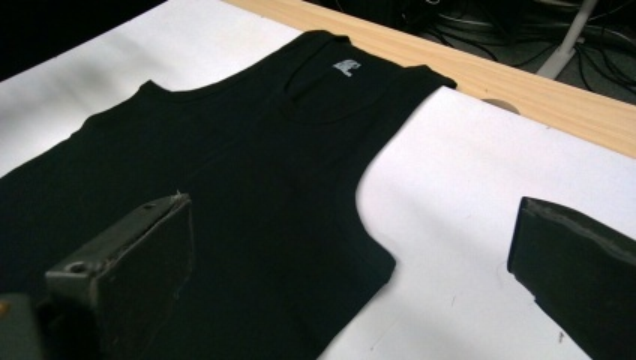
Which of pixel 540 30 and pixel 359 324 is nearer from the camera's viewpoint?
pixel 359 324

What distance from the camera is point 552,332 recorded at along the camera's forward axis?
7.50 inches

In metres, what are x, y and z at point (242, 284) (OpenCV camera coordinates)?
(-0.054, 0.074, 0.232)

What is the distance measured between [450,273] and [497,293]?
2.9 centimetres

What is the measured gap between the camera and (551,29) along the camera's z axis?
141.7 centimetres

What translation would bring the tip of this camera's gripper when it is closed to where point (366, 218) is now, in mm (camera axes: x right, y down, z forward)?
(29, 23, 142)

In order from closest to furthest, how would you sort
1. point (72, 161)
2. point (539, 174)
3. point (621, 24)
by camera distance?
point (539, 174) < point (72, 161) < point (621, 24)

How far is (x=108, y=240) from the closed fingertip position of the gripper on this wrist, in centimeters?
7.0

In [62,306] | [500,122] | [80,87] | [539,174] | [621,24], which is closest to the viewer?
[62,306]

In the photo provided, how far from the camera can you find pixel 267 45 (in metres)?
0.43

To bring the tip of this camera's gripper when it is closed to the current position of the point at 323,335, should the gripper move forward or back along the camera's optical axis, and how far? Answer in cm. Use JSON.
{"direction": "forward", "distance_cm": 9.4}

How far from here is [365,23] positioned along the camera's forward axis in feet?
1.56

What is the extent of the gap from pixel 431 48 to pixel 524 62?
126.8 centimetres

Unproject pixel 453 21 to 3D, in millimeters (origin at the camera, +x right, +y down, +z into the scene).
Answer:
(694, -807, 1652)

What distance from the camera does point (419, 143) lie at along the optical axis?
0.29 metres

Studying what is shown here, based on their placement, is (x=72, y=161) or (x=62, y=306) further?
(x=72, y=161)

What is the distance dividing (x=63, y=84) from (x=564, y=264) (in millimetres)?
568

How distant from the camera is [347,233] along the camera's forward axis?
0.24 m

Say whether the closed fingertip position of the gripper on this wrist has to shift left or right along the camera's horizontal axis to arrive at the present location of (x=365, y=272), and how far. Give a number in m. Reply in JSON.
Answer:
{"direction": "right", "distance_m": 0.024}

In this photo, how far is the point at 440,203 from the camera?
0.832 ft

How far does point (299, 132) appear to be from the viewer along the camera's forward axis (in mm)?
317

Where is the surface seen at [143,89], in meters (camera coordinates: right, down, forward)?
(-0.213, -0.111, 0.397)

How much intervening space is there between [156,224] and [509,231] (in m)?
0.24

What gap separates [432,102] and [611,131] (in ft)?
0.53

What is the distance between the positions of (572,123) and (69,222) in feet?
1.56

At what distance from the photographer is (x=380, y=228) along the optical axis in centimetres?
24.8

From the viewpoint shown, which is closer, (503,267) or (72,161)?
(503,267)
